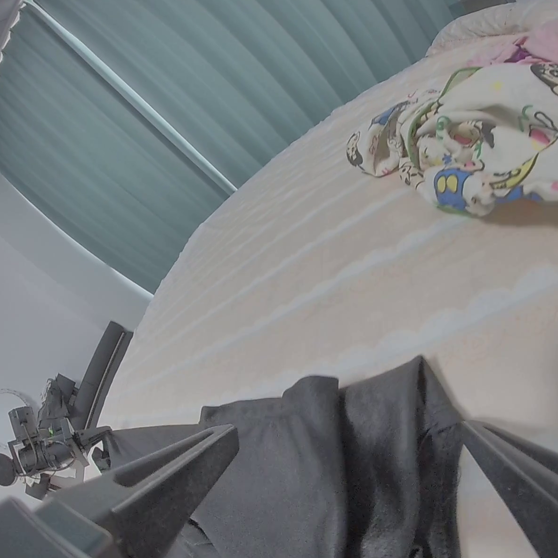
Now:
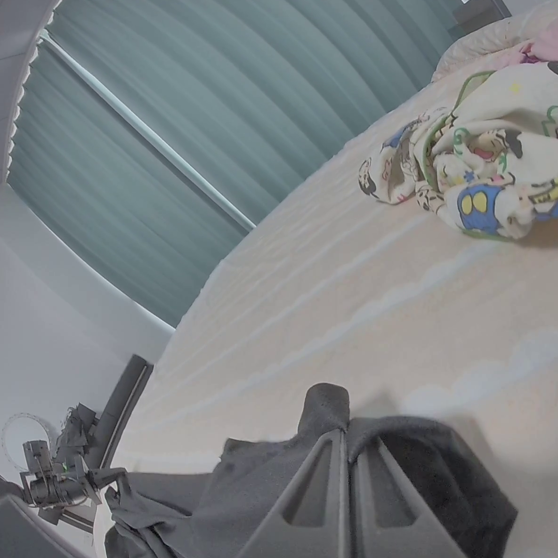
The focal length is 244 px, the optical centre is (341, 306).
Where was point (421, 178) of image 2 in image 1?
[405, 155]
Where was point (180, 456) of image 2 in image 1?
[170, 411]
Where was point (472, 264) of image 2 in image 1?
[442, 234]
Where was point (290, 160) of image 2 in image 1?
[276, 125]
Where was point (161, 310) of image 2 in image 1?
[137, 275]
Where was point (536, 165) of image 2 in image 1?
[504, 156]
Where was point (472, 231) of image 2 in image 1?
[445, 207]
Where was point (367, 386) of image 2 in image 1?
[349, 332]
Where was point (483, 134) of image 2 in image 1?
[463, 123]
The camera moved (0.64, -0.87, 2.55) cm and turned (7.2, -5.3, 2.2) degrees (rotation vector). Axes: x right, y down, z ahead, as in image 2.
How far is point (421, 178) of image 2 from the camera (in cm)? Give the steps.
In image 1: (405, 155)
Lens distortion: too large to triangulate
Depth by eye ≈ 22.0 cm
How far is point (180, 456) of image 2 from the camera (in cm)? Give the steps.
In image 1: (170, 411)
Lens distortion: too large to triangulate
Depth by eye ≈ 24.9 cm
